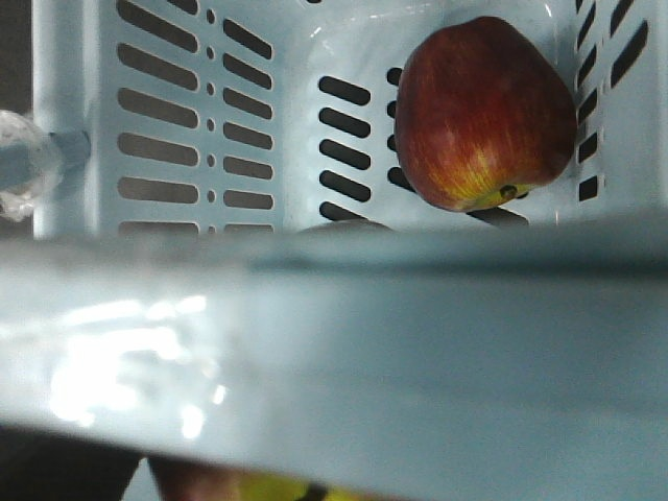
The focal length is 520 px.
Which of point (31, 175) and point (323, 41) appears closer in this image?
point (31, 175)

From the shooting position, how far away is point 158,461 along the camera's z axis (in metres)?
0.07

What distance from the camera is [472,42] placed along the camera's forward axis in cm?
21.9

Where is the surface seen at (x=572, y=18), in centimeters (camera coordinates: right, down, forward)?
(10.9, -10.1, 24.8)

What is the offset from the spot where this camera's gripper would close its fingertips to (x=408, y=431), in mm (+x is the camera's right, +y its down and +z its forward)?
(10, -2, -45)

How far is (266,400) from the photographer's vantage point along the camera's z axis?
0.08 metres

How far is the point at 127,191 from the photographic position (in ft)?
0.64

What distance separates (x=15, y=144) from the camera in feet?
0.51

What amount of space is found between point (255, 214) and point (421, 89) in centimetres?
10.4

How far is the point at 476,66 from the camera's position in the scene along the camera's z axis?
214mm

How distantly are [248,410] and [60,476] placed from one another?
2.7cm

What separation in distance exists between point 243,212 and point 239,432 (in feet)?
0.60

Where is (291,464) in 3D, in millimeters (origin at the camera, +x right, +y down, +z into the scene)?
(-5, 22, 49)

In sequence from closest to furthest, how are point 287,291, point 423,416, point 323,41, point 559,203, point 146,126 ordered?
point 287,291 → point 423,416 → point 146,126 → point 559,203 → point 323,41

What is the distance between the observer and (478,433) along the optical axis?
7.8 cm

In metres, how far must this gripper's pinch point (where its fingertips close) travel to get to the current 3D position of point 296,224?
0.18

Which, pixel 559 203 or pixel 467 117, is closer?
pixel 467 117

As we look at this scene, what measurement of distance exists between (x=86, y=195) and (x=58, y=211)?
0.034 feet

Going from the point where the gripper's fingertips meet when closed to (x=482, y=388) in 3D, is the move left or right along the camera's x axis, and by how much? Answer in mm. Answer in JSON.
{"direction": "right", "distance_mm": 20}

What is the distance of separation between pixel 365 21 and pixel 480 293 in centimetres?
28.1

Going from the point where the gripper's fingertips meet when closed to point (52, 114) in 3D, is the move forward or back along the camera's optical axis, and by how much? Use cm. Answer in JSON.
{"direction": "forward", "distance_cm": 5.1}

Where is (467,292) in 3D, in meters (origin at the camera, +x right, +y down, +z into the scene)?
(0.011, 0.005, 0.047)

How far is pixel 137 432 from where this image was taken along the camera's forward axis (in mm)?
74

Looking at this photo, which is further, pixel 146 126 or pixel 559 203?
pixel 559 203

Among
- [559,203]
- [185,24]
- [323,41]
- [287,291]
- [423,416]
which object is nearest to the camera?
[287,291]

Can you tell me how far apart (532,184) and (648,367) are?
187 millimetres

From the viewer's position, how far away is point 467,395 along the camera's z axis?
7.5 centimetres
